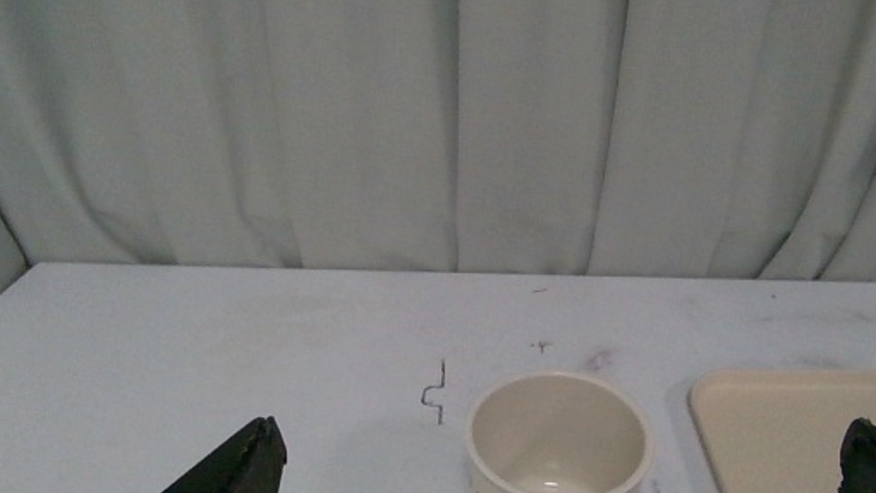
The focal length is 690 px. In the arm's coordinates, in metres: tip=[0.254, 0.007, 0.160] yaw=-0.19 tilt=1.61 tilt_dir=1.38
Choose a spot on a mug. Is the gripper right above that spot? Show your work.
Mug: pixel (560, 445)
Where the gripper would land: below the image
Offset right in the image ≈ 0.044 m
Offset up in the image ≈ 0.231 m
Image right, in the arm's axes = (cos(yaw), sin(yaw)) = (cos(-0.19), sin(-0.19)) = (0.982, -0.189)
Image up, in the arm's axes = (-sin(yaw), cos(yaw)) = (0.189, 0.982)
Move = offset right × image right + offset up × image up = 0.044 × (0.982, -0.189) + 0.231 × (0.189, 0.982) = (0.087, 0.219) m
Target = tip + move = (0.254, 0.007) + (0.087, 0.219) = (0.341, 0.226) m
Distance to move = √(0.087² + 0.219²) = 0.236 m
Lined up (within 0.02 m)? 0.236 ≥ 0.02, so no
